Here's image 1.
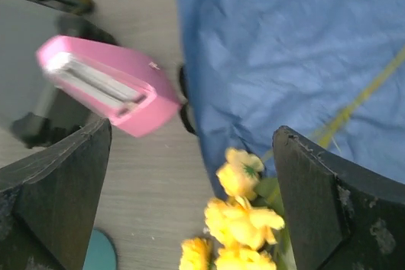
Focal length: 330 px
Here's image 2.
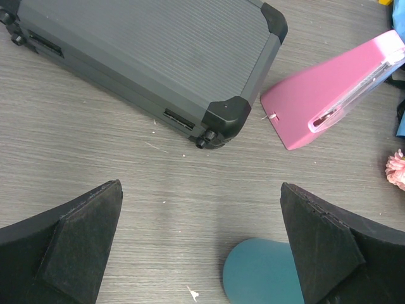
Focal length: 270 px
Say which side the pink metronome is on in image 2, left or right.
Right.
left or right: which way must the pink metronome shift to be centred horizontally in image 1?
Right.
